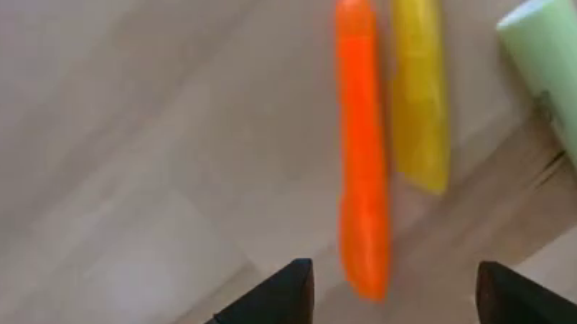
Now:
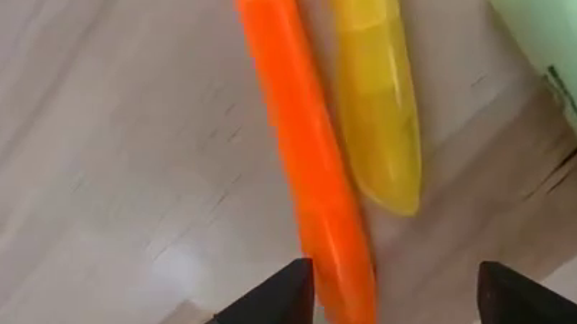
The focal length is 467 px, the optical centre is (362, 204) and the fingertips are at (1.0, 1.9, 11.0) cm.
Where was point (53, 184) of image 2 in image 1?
[157, 166]
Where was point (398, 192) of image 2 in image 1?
[430, 178]
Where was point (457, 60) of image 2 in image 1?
[478, 82]
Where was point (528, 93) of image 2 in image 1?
[527, 109]
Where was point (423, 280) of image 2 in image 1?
[439, 253]
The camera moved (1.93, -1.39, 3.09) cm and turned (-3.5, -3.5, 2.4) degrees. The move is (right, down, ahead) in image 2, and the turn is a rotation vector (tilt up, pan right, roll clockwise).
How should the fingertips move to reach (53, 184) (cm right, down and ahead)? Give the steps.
In image 1: (157, 166)
Lens distortion: small
With the camera's turn undone = (157, 166) rotated by (3.5, 3.5, -2.4) degrees = (187, 146)
Disparity in x = 187 - 53 = 134 px
Pixels from centre = 187 - 362 = -175 px
Depth = (focal length * move right - pixels from centre * move ahead) / disparity = (467 * 1.93 - (-175) * 3.09) / 134 = (901.31 - (-540.75)) / 134 = 1442.06 / 134 = 10.8 cm
Right of the camera = (x - centre x) * depth / focal length = (53 - 362) * 10.8 / 467 = -7.1 cm
Down from the camera = (y - centre y) * depth / focal length = (184 - 204) * 10.8 / 467 = -0.5 cm
From the fingertips = (right, down, depth) - fingertips = (-7.1, -0.5, 10.8) - (1.0, 1.9, 11.0) = (-8.1, -2.4, -0.2) cm
If I closed now, would that point be between the fingertips? no
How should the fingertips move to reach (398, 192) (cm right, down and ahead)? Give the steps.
In image 1: (430, 178)
Lens distortion: small
With the camera's turn undone = (430, 178) rotated by (3.5, 3.5, -2.4) degrees = (458, 145)
Disparity in x = 458 - 398 = 60 px
Pixels from centre = 458 - 362 = 96 px
Depth = (focal length * move right - pixels from centre * move ahead) / disparity = (467 * 1.93 - 96 * 3.09) / 60 = (901.31 - 296.64) / 60 = 604.67 / 60 = 10.1 cm
Right of the camera = (x - centre x) * depth / focal length = (398 - 362) * 10.1 / 467 = 0.8 cm
Down from the camera = (y - centre y) * depth / focal length = (192 - 204) * 10.1 / 467 = -0.3 cm
From the fingertips = (right, down, depth) - fingertips = (0.8, -0.3, 10.1) - (1.0, 1.9, 11.0) = (-0.2, -2.2, -0.9) cm
If I closed now, would that point be between the fingertips? no
